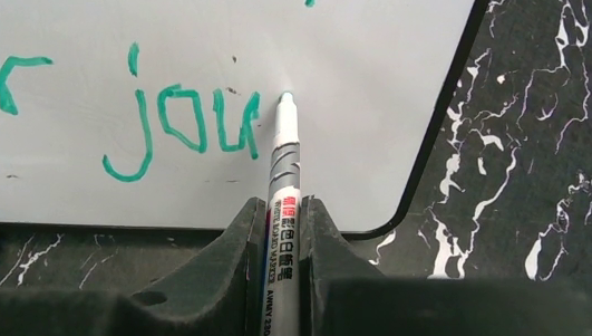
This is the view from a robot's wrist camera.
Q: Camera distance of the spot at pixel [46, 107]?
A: 186 mm
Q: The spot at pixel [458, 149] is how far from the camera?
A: 304 mm
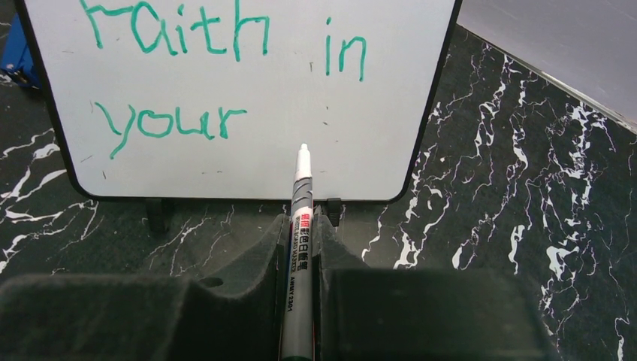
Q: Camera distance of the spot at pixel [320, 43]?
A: 223 mm
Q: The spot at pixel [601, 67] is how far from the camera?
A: 492 mm
